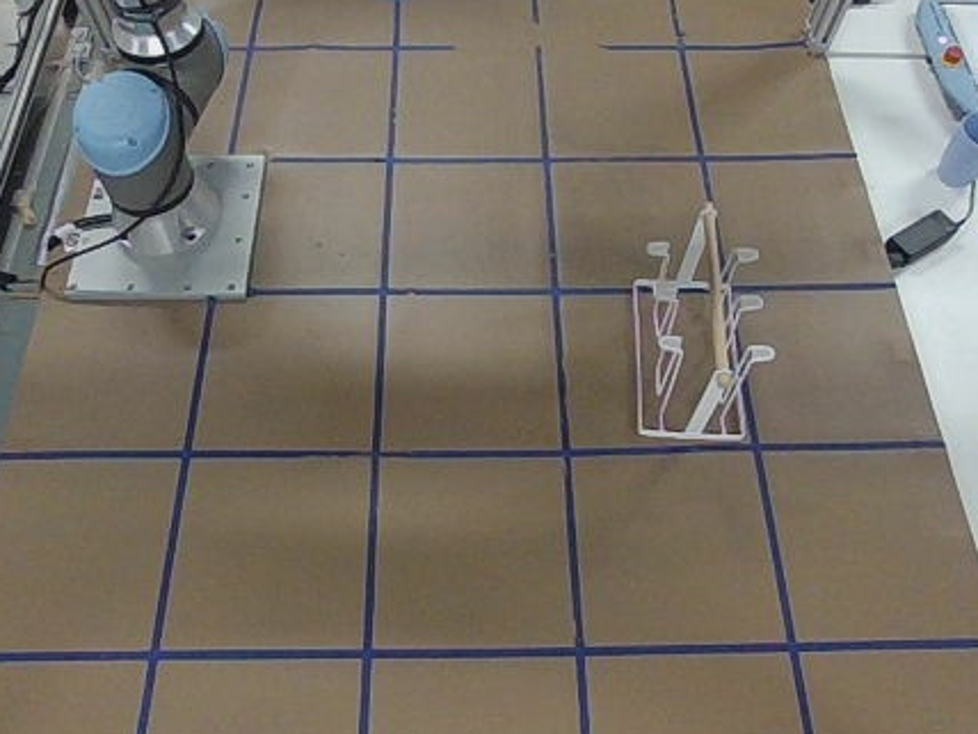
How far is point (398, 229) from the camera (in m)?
1.230
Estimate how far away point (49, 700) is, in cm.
92.3
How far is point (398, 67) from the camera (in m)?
1.395
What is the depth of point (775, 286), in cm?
118.0
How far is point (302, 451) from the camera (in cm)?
106.3
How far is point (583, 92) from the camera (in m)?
1.365
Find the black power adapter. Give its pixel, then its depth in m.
(922, 236), 1.288 m
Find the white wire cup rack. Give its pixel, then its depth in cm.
(691, 364), 111.8 cm
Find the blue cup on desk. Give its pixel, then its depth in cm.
(976, 145), 129.7 cm
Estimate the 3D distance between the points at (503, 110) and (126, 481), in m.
0.784
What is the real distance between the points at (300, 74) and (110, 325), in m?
0.521
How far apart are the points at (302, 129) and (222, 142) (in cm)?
12.5
